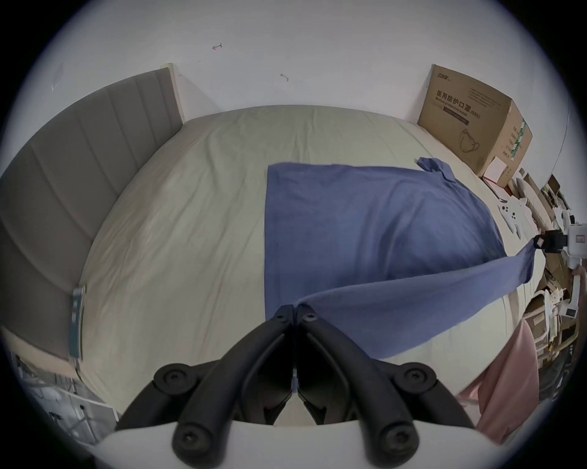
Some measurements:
nearer the camera? pixel x=242, y=148 or pixel x=245, y=106
Pixel x=242, y=148
How much extra depth does pixel x=165, y=170 have over pixel x=423, y=230?
Roughly 11.9 centimeters
Need depth of pixel x=219, y=181 from the camera.
Roughly 34.2 centimeters
